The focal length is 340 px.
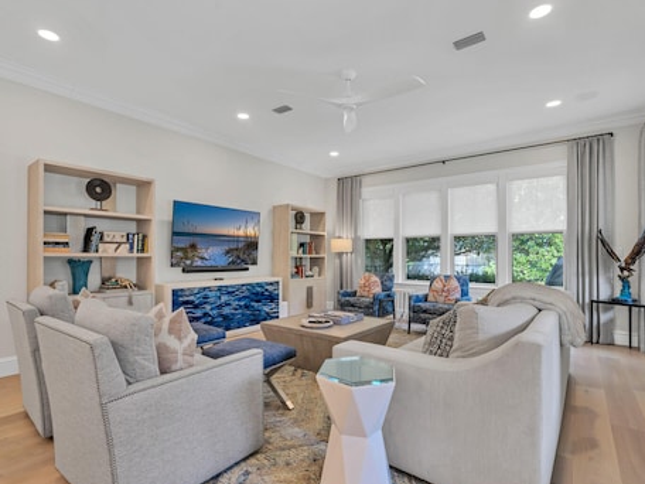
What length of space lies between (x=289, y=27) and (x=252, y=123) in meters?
1.92

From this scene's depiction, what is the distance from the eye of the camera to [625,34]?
2718mm

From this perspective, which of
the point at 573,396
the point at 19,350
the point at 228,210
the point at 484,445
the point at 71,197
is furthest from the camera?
the point at 228,210

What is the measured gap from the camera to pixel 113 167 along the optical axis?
12.2ft

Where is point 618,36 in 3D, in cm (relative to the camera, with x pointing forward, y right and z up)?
(273, 224, 154)

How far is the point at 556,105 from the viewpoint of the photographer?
3.87m

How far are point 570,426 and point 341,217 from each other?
4.84m

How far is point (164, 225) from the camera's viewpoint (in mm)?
4163

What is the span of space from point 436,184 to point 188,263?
3.99 m

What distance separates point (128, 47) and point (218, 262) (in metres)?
2.64

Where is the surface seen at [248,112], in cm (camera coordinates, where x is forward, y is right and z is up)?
(402, -87, 147)

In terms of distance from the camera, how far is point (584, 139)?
4.44 m

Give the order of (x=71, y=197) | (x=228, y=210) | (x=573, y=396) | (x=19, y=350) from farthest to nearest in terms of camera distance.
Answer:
1. (x=228, y=210)
2. (x=71, y=197)
3. (x=573, y=396)
4. (x=19, y=350)

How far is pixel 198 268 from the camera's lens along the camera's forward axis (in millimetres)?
4452

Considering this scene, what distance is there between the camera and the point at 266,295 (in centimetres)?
494

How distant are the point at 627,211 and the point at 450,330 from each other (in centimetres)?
398

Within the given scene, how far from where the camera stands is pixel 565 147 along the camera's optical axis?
15.3 feet

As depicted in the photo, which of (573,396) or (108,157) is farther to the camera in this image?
(108,157)

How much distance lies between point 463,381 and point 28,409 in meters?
2.62

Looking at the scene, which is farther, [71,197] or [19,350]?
[71,197]

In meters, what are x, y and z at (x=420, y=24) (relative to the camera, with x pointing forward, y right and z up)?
(2.53, 0.69, 1.52)

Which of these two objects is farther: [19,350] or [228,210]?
[228,210]

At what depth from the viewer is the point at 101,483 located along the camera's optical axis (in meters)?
1.25
